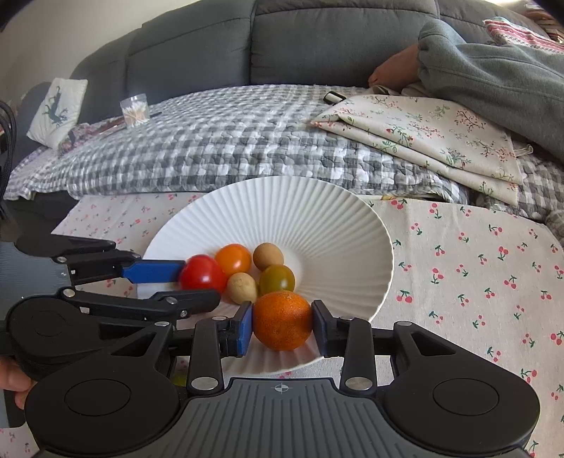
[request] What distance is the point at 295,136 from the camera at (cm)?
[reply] The camera is 34.9cm from the point at 295,136.
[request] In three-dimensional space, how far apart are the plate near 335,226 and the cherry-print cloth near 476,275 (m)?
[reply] About 0.149m.
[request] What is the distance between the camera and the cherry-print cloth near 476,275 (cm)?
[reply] About 19.9cm from the camera.
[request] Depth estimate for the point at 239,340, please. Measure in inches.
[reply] Somewhere near 3.7in.
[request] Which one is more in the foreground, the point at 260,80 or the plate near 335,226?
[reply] I'd say the plate near 335,226.
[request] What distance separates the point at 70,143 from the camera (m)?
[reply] The depth is 0.670m.
